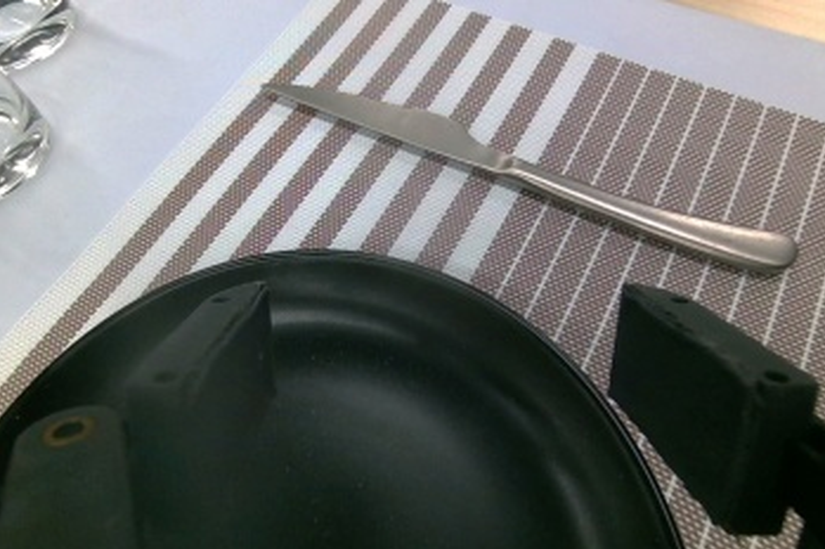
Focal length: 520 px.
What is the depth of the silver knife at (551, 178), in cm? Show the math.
Actual size ~ 22.6 cm
Opposite edges: (279, 83), (790, 262)
Size in the image = sqrt((790 - 279)**2 + (262 - 83)**2) = 541 px
Depth = focal length * actual size / size in the image = 520 * 22.6 / 541 = 21.7 cm
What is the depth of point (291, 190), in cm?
22.3
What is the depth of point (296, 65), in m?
0.256
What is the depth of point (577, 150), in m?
0.219
